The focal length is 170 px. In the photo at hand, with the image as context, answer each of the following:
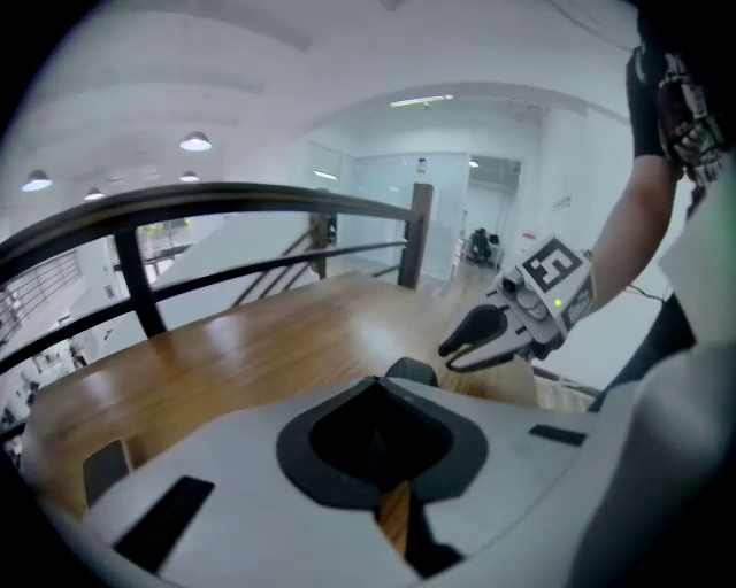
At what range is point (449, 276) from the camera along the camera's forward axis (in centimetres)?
323.8

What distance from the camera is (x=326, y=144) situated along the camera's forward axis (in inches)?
107.21

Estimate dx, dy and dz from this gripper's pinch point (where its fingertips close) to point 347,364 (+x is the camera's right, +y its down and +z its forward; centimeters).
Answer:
(-4.4, 5.6, 14.3)

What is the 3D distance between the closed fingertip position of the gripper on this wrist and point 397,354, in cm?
18.5

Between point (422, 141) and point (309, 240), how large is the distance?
2833mm

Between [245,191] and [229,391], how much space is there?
456 mm

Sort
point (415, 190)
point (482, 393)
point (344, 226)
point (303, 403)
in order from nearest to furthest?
1. point (303, 403)
2. point (482, 393)
3. point (415, 190)
4. point (344, 226)

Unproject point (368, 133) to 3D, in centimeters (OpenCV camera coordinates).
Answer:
(-6.1, -351.7, 302.1)

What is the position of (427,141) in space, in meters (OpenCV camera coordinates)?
(1.045, -2.845, 2.557)

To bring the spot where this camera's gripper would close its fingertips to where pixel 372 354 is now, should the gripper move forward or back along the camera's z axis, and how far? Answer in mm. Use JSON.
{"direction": "forward", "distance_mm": 169}

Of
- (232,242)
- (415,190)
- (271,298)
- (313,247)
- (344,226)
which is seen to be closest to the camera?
(271,298)

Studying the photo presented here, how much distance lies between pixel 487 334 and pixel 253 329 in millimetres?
405

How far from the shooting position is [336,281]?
563 millimetres

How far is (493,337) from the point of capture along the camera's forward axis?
0.18m

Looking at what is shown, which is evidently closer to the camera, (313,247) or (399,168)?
(313,247)

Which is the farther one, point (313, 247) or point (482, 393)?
point (313, 247)

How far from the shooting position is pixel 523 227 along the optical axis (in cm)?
184.4

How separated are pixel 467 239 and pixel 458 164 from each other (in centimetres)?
291.9

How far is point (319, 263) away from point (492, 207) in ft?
17.36

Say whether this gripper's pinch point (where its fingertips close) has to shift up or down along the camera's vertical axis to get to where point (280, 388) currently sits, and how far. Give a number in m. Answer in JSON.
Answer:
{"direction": "down", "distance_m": 0.073}

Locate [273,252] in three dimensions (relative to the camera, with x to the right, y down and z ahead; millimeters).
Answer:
(-1188, -501, 1912)

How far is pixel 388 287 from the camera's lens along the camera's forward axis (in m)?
0.56

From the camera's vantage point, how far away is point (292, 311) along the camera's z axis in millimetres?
372

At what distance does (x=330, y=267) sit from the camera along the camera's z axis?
325.7 cm

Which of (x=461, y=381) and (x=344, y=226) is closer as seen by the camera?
(x=461, y=381)

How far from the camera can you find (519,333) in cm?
15.9

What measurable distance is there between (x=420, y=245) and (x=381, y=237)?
226.4 cm
